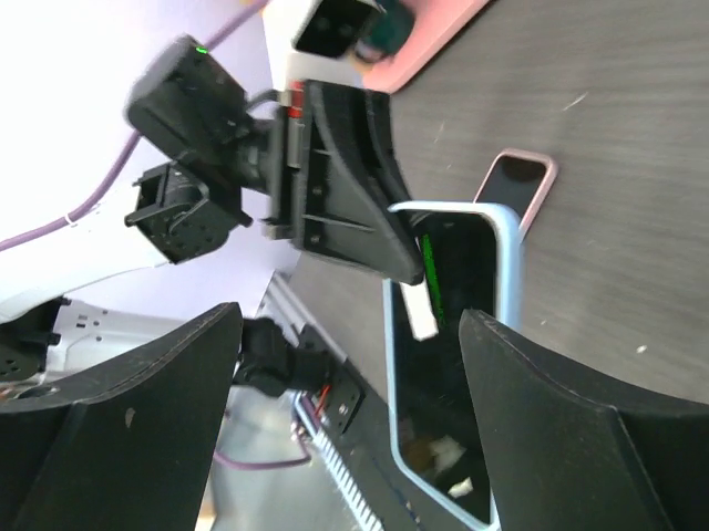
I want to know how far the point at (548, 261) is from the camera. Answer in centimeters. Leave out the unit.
38.6

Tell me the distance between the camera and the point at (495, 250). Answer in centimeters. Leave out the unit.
18.5

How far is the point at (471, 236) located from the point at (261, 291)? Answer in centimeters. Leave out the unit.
73.5

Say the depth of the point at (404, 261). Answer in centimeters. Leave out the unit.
22.5

